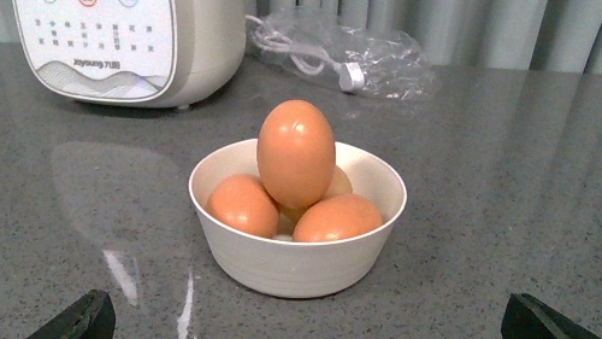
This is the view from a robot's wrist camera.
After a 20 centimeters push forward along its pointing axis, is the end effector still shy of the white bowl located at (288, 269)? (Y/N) N
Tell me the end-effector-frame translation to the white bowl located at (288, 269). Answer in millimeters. 5 to the right, 75 down, 106 forward
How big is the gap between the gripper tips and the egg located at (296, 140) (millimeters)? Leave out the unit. 153
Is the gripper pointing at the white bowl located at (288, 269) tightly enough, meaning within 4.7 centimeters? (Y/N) N
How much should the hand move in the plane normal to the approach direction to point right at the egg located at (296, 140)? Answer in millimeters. 10 to the right, 27 down
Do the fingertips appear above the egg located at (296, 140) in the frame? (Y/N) N
